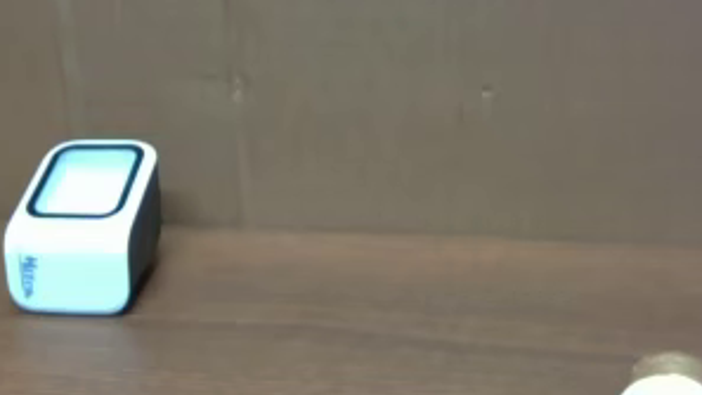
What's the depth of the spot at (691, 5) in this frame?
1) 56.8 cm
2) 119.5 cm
1)
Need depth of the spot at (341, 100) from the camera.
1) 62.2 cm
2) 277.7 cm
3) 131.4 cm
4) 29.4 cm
1)
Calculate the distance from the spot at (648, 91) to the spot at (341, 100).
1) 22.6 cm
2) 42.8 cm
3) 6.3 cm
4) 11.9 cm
1)
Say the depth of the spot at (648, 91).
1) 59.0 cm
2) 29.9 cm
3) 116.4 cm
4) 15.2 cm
1)
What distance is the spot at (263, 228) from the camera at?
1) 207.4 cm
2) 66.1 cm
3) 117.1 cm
2)
